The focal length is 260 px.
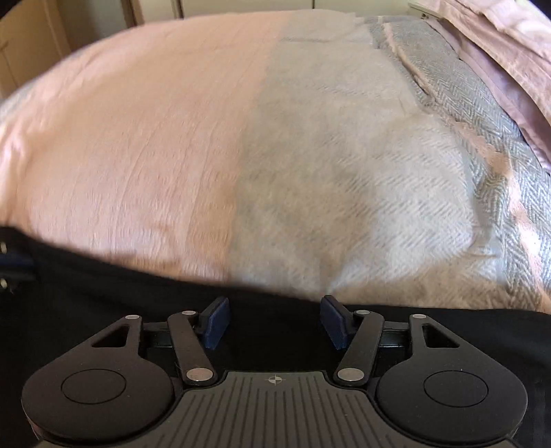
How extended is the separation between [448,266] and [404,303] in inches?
1.77

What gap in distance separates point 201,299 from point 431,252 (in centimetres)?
15.0

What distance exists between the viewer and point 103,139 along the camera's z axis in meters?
0.227

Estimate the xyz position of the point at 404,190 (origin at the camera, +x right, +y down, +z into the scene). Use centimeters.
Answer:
(9.3, -3.7, 17.2)

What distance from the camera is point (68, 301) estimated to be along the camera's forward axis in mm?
137

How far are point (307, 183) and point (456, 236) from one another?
12.0 cm

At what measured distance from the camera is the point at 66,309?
0.134 meters

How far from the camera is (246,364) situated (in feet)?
0.418

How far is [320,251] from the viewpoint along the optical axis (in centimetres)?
15.7

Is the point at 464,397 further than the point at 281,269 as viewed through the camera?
No

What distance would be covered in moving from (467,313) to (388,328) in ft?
0.298

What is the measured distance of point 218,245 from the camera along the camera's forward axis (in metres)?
0.160

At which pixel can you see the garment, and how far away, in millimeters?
(488, 327), 115 millimeters

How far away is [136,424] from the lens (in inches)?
1.36

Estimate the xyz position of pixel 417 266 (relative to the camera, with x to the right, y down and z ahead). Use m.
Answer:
(0.090, 0.017, 0.150)

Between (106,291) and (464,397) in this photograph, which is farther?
(106,291)

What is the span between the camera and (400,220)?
16.2 cm

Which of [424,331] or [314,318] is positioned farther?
[314,318]
